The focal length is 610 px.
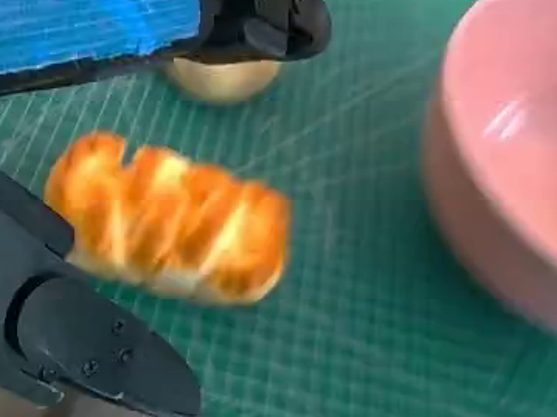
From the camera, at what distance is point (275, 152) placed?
0.33 meters

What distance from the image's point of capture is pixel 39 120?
0.30 meters

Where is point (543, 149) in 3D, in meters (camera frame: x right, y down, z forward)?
(0.147, -0.034, 0.355)

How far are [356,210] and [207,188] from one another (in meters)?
0.10

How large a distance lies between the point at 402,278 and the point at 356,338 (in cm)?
4.2

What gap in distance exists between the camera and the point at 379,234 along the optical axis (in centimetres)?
32.1

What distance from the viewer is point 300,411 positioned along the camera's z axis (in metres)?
0.27

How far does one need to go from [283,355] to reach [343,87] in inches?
6.50

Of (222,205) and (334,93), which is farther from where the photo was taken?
(334,93)

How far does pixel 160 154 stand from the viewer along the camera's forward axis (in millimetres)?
252

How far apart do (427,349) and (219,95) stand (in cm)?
16.3

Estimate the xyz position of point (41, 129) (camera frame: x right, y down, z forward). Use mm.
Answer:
(-122, -40, 299)

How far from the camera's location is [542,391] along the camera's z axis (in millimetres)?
303

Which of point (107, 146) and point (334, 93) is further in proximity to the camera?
point (334, 93)

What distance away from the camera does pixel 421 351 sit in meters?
0.30

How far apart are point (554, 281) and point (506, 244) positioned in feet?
0.06

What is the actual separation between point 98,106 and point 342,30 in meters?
0.17

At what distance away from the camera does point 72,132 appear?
303mm

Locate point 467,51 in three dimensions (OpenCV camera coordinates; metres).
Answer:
(0.085, -0.071, 0.281)

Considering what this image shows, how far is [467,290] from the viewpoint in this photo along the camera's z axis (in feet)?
1.04
